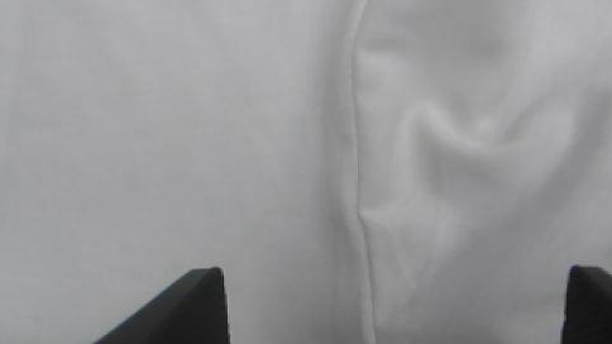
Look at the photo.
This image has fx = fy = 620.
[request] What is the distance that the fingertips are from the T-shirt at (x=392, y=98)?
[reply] 0.078 m
